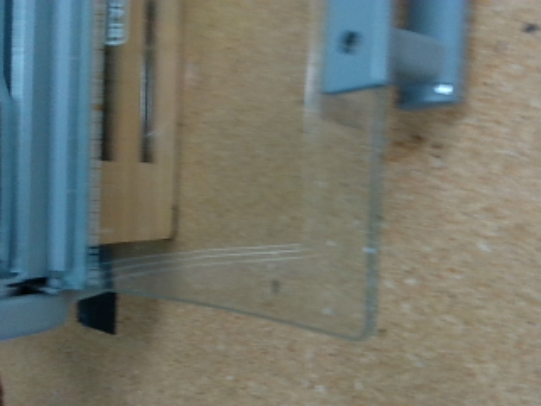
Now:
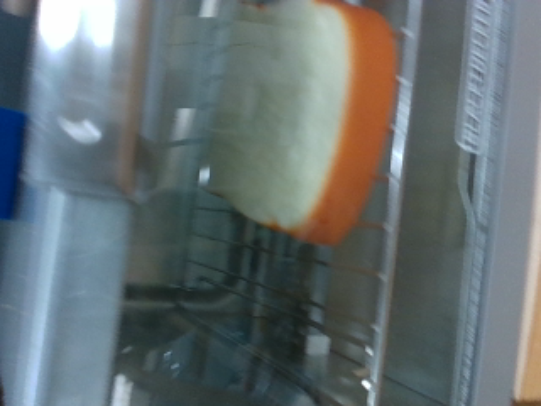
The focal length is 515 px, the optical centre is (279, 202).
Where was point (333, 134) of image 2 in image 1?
out of view
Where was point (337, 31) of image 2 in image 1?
out of view
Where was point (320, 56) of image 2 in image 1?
out of view
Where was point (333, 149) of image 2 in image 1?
out of view
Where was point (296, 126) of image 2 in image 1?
out of view
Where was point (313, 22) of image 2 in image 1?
out of view
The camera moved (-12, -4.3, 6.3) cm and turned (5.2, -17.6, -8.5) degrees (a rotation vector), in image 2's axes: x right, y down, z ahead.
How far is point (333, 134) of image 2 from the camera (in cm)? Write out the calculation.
Match in image 1: out of view, so can't triangulate
Depth ≈ 19.2 cm
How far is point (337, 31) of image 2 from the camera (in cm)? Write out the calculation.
Match in image 1: out of view, so can't triangulate
Depth ≈ 19.7 cm
